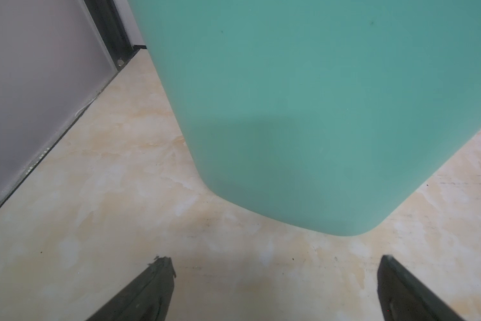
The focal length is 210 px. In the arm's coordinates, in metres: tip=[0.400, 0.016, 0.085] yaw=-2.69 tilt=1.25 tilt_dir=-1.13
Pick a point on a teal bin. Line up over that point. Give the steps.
Teal bin: pixel (327, 98)
Where the gripper would land: (265, 312)
Error right in the picture ≈ 0.020 m
Error up in the picture ≈ 0.039 m
Picture right, in the arm's axes = (cos(yaw), sin(yaw)) = (cos(-2.69), sin(-2.69)) = (-0.900, -0.436)
Picture up, in the arm's axes = (-sin(yaw), cos(yaw)) = (0.436, -0.900)
Move = error right × picture right + error up × picture up = 0.020 × (-0.900, -0.436) + 0.039 × (0.436, -0.900) = (-0.001, -0.044) m
Target = tip + move = (0.400, 0.016) + (-0.001, -0.044) = (0.399, -0.028) m
Distance to move = √((-0.001)² + (-0.044)²) = 0.044 m
Lined up before moving (within 0.02 m)? 0.044 ≥ 0.02, so no
